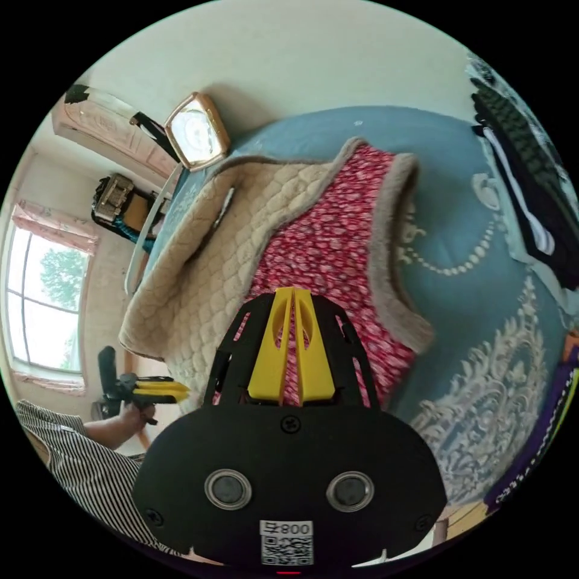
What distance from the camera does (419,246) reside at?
21.7 centimetres

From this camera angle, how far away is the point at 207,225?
41.5 cm

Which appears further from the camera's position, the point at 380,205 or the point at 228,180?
the point at 228,180

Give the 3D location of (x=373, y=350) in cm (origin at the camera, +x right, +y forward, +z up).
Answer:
(10.2, 19.0, -7.0)

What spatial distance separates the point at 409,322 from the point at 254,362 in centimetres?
17.9

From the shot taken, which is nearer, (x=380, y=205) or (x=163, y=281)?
(x=380, y=205)

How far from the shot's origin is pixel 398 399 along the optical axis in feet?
0.623

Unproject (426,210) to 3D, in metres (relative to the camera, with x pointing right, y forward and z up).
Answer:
(0.232, 0.216, 0.145)

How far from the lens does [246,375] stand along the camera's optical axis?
0.064 m

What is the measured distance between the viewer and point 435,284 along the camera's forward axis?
19.8 cm

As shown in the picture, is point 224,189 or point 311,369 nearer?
point 311,369

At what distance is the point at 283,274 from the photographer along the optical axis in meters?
0.286

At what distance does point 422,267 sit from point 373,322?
0.124 metres

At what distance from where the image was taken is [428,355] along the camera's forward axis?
0.610 ft

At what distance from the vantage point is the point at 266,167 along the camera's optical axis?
35.0 centimetres

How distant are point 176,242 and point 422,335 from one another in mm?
542

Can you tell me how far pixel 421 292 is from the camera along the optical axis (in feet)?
0.678

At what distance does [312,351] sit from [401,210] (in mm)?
284

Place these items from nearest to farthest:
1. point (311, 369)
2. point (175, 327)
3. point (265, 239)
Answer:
point (311, 369)
point (265, 239)
point (175, 327)

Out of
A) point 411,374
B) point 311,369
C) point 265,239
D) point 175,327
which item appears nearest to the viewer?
point 311,369

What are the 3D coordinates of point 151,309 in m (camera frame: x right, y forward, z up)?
(-0.433, 0.414, -0.046)

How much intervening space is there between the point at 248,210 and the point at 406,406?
0.510 metres

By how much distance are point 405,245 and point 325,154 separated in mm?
302
